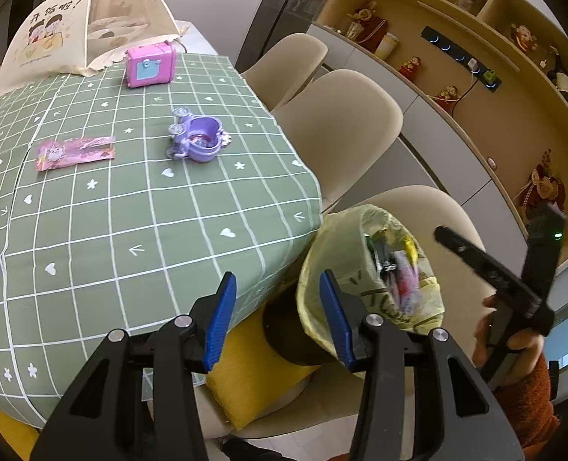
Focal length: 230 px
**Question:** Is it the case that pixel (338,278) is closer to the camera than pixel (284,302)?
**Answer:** yes

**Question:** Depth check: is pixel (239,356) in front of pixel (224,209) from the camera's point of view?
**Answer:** no

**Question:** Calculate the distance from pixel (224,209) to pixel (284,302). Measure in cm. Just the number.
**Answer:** 20.9

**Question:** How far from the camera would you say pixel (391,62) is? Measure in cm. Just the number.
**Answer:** 92.0

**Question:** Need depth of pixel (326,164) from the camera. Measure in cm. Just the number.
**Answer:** 76.5

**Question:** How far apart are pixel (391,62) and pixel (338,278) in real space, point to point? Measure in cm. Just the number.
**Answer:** 130.6

